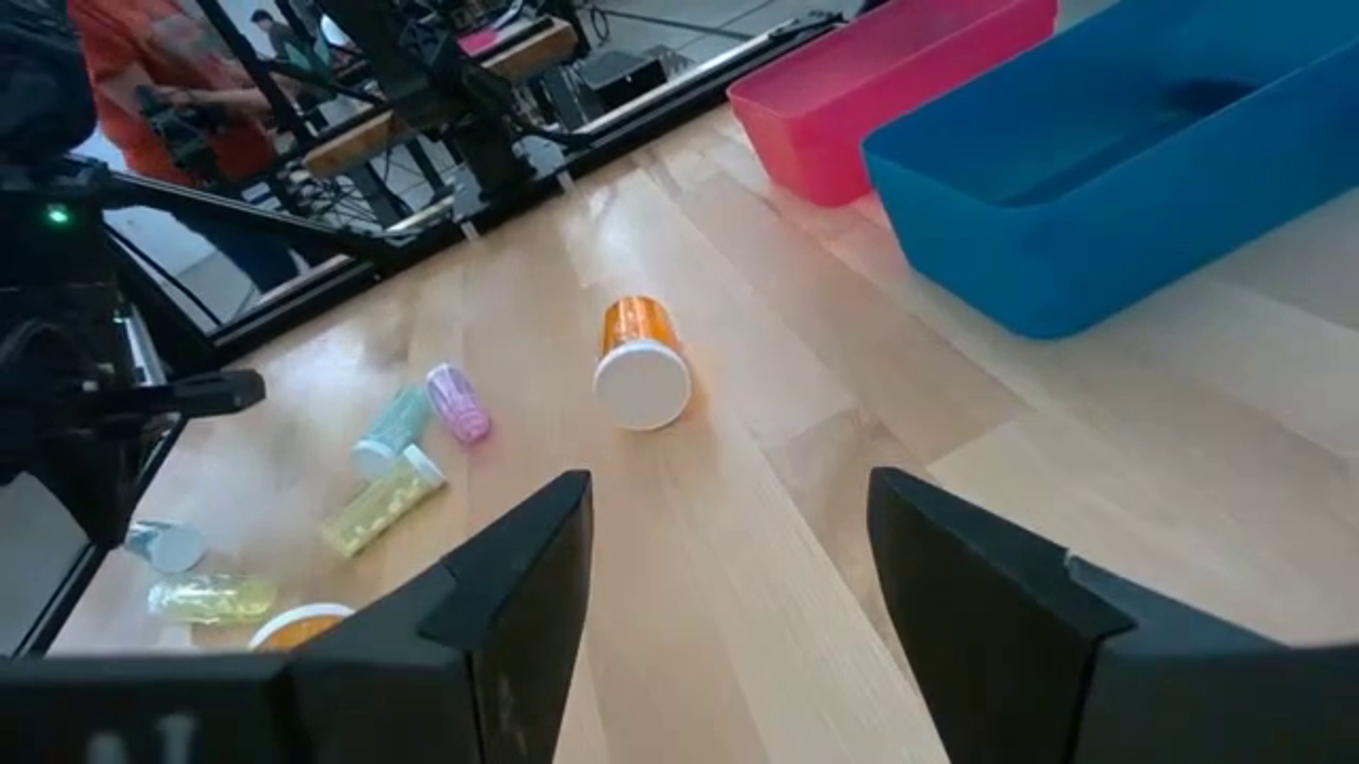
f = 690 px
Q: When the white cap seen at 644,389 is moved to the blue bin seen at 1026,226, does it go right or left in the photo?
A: Right
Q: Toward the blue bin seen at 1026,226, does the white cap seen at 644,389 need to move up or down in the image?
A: Up
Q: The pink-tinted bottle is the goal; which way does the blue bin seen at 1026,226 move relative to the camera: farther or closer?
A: Farther
